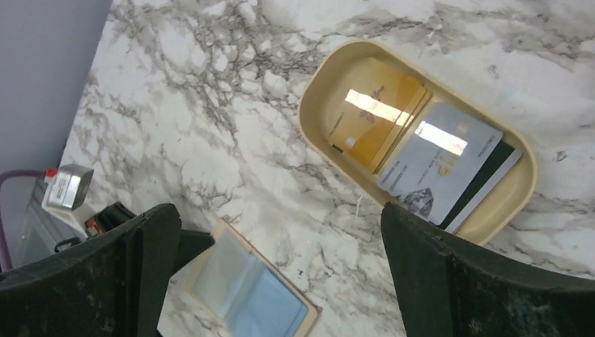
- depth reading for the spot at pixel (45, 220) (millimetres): 654
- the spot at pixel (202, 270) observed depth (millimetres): 434
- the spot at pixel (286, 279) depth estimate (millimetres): 369
